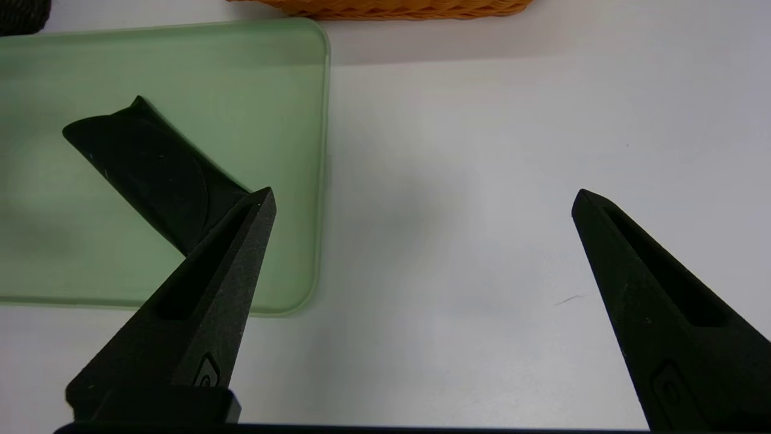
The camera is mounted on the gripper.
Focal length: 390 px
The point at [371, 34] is 0 inches above the table.
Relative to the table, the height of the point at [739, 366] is 10 inches.
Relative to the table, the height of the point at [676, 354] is 10 inches.
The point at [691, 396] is 10 inches above the table.
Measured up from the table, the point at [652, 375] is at 9 inches.
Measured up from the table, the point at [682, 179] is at 0 inches.
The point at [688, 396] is 10 inches above the table.
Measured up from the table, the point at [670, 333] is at 9 inches.
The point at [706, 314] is 9 inches above the table.
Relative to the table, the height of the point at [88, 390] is 11 inches.
